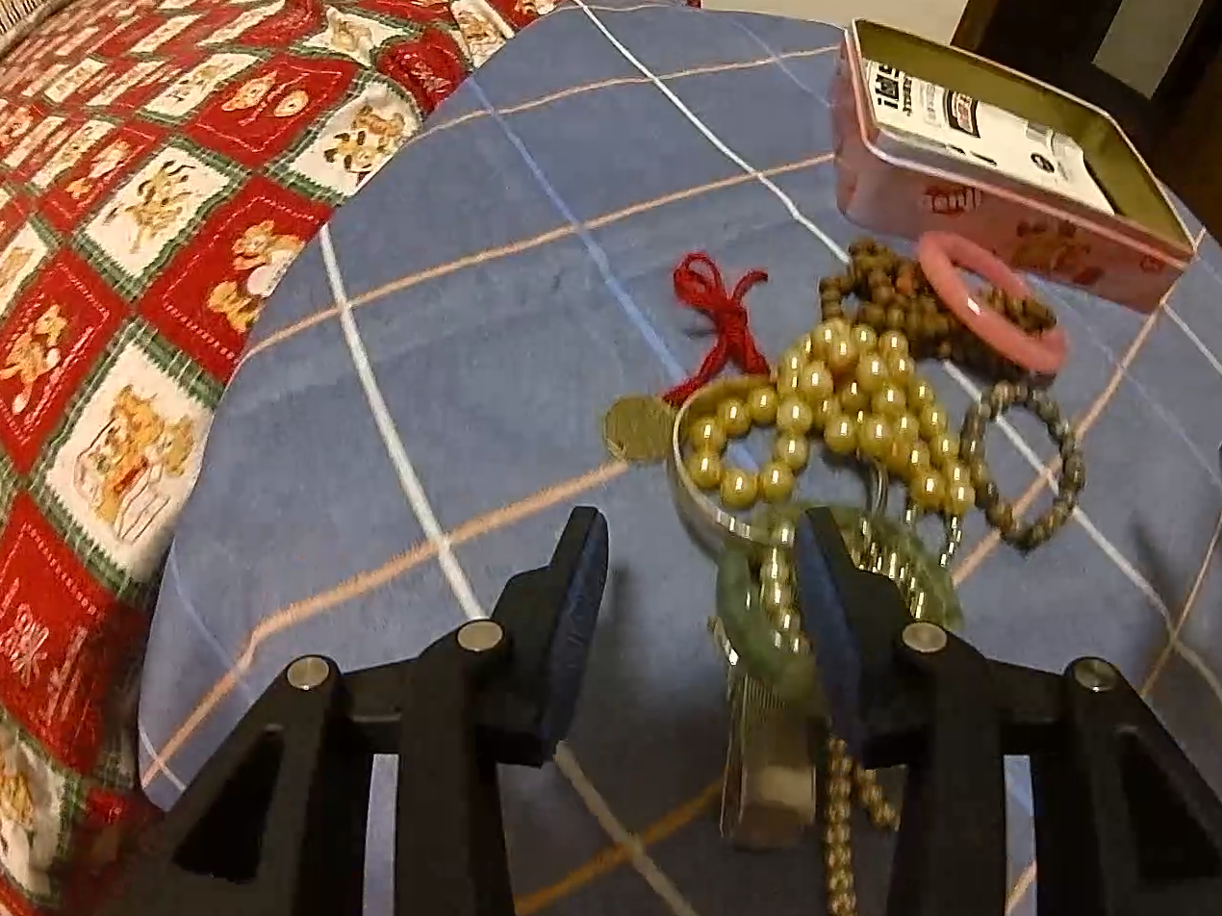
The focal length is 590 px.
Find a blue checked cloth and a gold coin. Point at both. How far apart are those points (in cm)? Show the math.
Blue checked cloth: at (404, 439), depth ≈ 15.3 cm
Gold coin: at (640, 421), depth ≈ 17.7 cm
Offset in the image plane ≈ 6.6 cm
Depth offset = 17.7 - 15.3 = 2.4 cm
Total distance = √(offset in the image plane² + depth offset²) = √(6.6² + 2.4²) = 7.0 cm
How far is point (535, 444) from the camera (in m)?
0.163
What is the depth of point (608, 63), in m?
0.288
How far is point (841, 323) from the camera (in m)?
0.187
